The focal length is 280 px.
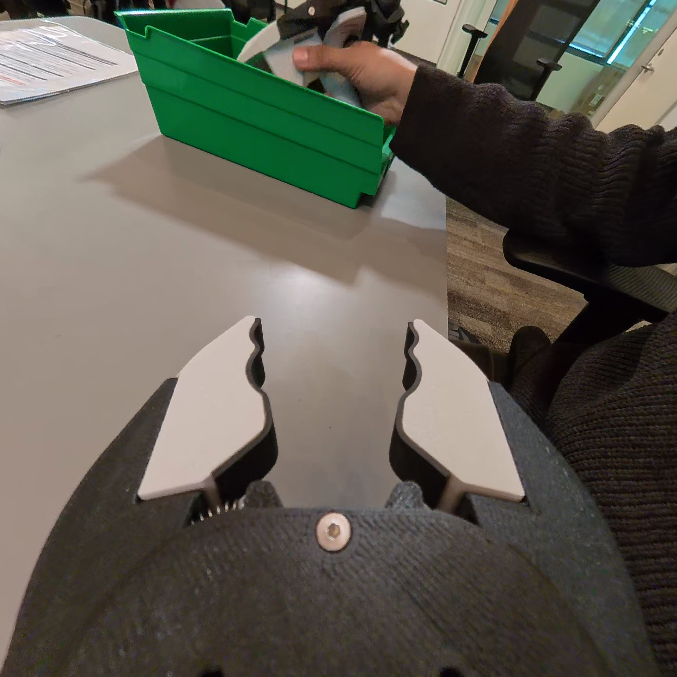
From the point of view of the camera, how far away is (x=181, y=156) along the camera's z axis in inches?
13.45

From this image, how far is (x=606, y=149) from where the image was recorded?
263mm

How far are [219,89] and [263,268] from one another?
0.670ft

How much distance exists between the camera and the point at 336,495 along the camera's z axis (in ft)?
0.547

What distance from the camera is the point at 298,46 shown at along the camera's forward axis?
11.72 inches

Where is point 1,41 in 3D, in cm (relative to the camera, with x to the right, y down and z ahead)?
(-48.2, -42.4, 40.6)

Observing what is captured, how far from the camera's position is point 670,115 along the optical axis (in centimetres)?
206.5

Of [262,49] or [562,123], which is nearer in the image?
[562,123]

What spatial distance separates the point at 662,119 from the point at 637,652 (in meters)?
3.570

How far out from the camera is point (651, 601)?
0.454 feet

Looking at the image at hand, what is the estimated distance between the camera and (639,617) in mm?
44

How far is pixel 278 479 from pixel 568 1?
9.337 feet

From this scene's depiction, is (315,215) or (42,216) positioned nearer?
(42,216)

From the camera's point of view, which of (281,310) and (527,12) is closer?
(281,310)

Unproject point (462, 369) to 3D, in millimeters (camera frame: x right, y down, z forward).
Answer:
(41, 10, 94)

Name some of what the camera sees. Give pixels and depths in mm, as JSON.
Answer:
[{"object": "green bin", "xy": [256, 124], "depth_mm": 313}, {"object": "grey table", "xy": [146, 274], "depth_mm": 228}, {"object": "black chair", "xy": [586, 285], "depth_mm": 292}]

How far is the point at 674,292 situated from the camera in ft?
1.011

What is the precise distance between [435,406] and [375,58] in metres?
0.364
